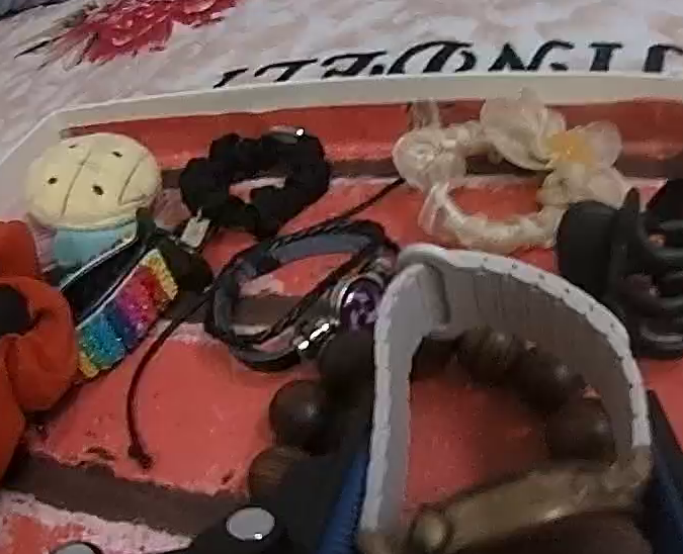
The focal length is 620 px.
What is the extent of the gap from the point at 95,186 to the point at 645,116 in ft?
0.727

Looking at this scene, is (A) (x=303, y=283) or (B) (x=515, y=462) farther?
(A) (x=303, y=283)

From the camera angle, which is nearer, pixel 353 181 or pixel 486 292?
pixel 486 292

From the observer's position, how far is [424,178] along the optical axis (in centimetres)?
21.3

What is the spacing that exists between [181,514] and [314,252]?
4.10 inches

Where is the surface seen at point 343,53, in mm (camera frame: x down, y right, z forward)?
(-132, -3, 356)

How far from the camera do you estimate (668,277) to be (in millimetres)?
138

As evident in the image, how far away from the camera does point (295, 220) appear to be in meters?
0.240

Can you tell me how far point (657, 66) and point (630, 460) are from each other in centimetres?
26.2

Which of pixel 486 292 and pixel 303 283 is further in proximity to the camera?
pixel 303 283

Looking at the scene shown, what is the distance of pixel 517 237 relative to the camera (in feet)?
0.641

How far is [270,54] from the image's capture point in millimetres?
384

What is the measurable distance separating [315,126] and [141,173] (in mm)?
79

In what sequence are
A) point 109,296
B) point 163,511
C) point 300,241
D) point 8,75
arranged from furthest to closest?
point 8,75
point 300,241
point 109,296
point 163,511

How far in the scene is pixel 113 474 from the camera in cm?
17.3

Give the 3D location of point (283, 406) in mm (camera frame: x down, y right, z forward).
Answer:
(33, -16, 158)

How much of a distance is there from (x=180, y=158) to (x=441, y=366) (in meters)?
0.183

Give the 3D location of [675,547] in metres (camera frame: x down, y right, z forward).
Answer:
(0.039, 0.044, 0.072)

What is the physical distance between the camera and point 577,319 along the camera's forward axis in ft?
0.375

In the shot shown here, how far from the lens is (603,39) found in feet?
1.002

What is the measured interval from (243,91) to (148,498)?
18.0 centimetres

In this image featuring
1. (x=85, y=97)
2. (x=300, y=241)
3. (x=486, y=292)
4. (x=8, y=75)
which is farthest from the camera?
(x=8, y=75)

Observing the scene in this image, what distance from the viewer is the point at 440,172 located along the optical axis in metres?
0.210
